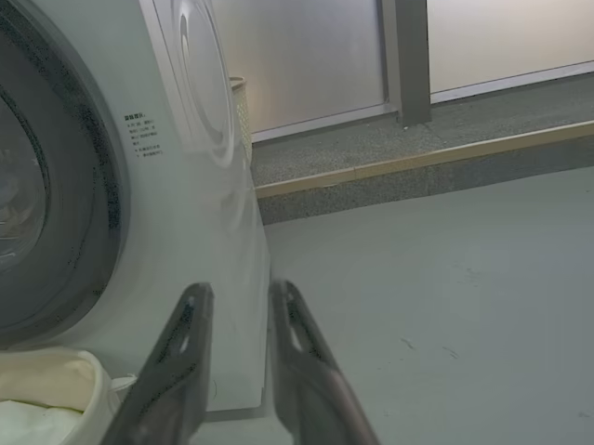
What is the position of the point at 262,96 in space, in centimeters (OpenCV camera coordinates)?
(-11.4, -39.7, 144.3)

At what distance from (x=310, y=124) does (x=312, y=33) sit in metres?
0.27

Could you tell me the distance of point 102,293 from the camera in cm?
56.5

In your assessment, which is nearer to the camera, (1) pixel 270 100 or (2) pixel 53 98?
(2) pixel 53 98

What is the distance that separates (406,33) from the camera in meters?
1.35

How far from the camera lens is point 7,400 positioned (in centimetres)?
61.9

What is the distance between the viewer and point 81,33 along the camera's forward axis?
16.63 inches

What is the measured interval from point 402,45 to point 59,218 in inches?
45.29

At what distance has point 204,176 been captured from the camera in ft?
1.81

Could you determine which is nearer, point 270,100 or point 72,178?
point 72,178

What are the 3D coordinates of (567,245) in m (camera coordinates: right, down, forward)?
(0.533, 0.047, 0.976)

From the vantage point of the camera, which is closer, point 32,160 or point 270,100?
point 32,160

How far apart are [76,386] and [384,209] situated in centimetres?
86.3

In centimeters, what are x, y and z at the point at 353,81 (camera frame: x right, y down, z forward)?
(16.9, -43.9, 146.2)

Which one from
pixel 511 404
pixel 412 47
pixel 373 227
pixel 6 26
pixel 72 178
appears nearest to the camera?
pixel 6 26

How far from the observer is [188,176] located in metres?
0.49

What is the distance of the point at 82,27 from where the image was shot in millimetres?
419

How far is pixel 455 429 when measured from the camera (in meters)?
0.64

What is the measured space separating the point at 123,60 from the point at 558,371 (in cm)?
72.2

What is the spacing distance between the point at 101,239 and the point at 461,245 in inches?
31.09

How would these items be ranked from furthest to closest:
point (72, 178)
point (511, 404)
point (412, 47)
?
point (412, 47), point (511, 404), point (72, 178)

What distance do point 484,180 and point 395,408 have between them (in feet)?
2.51

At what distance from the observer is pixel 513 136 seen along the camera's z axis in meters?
1.22
